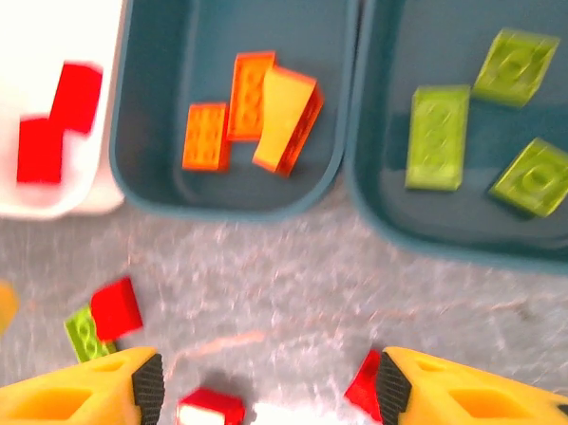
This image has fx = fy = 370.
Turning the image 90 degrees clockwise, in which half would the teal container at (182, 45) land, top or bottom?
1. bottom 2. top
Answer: 2. top
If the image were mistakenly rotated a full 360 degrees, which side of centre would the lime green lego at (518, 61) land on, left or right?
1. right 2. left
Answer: 1. right
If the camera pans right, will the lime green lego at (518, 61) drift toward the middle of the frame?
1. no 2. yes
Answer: 2. yes
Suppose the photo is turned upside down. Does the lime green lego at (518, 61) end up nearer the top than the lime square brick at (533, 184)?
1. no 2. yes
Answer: 1. no
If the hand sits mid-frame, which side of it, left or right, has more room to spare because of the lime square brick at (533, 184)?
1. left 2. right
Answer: 1. left
